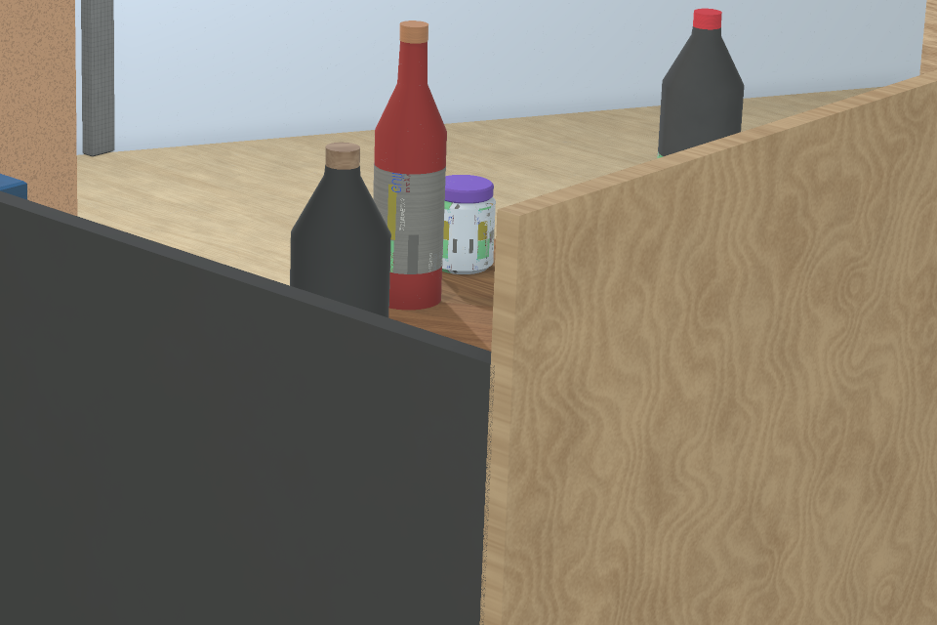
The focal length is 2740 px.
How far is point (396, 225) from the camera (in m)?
2.875
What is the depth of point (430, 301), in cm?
291.4
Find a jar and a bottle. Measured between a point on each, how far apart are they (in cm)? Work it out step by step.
Jar: pixel (468, 225), depth ≈ 300.8 cm
Bottle: pixel (412, 177), depth ≈ 285.6 cm
Gap across the image ≈ 7.4 cm
Depth gap = 300.8 - 285.6 = 15.2 cm
Distance = sqrt(gap across the image^2 + depth gap^2) = sqrt(7.4^2 + 15.2^2) = 16.9 cm
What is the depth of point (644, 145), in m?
5.830
